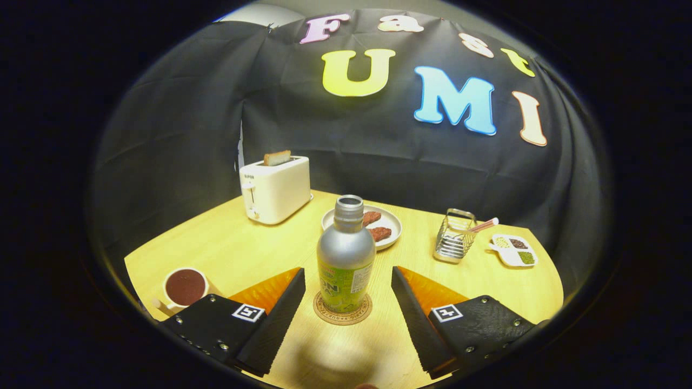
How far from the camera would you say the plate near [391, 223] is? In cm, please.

43.9

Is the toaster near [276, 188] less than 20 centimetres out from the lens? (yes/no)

no

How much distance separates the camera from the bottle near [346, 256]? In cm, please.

14.6

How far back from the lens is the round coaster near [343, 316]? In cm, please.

20.7

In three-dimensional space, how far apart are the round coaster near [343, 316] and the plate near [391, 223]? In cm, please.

28.9

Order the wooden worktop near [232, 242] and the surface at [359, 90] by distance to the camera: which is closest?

wooden worktop near [232, 242]

